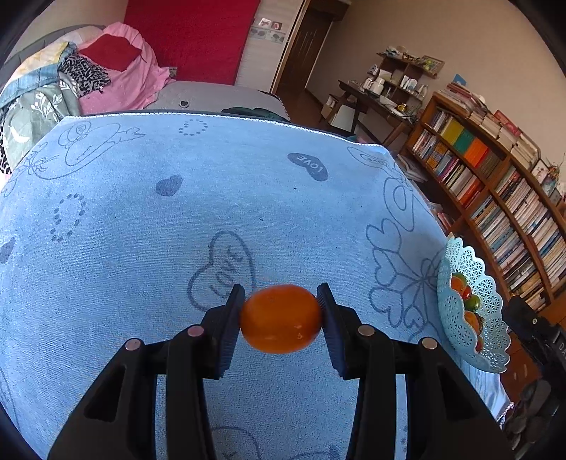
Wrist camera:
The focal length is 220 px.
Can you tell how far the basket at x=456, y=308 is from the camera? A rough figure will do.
Maybe 16 centimetres.
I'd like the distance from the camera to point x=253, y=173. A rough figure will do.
Around 28 centimetres.
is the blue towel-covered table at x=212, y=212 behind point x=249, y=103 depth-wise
No
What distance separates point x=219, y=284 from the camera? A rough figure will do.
Somewhere near 17 centimetres.
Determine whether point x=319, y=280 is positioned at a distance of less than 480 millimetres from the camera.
Yes
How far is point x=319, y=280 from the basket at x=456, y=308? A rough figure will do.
15 centimetres or so.
